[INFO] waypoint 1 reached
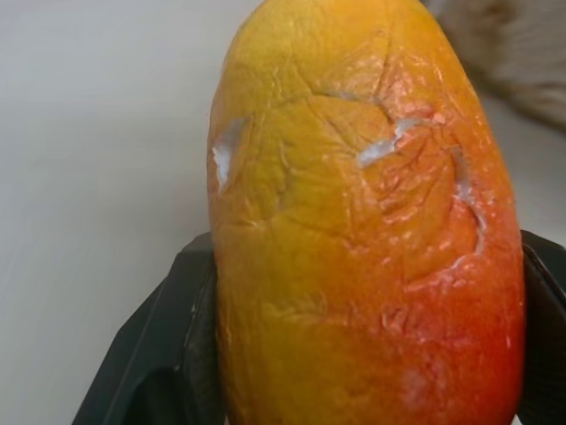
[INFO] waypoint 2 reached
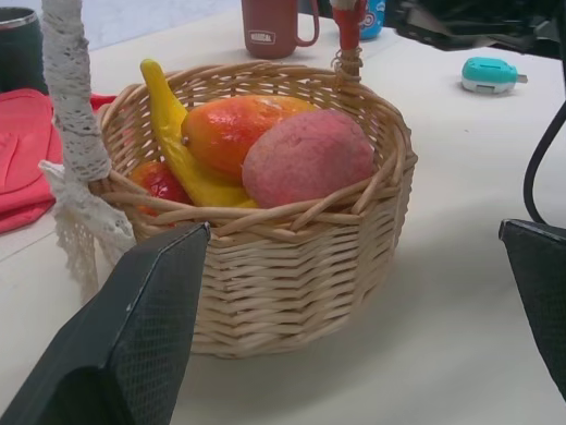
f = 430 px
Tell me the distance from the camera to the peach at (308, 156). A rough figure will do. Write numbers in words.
twenty centimetres

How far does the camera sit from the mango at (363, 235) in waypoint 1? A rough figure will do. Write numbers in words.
six centimetres

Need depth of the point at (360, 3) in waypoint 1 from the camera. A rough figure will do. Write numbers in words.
seven centimetres

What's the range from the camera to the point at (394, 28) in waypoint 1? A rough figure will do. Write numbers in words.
seven centimetres

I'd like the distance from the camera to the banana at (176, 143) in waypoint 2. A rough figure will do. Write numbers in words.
twenty-eight centimetres

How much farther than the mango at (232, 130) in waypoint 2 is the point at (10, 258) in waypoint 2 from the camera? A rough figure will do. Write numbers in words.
six centimetres

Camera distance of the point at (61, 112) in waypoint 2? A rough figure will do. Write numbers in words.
eighteen centimetres

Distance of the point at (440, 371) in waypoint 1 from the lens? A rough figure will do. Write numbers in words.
six centimetres

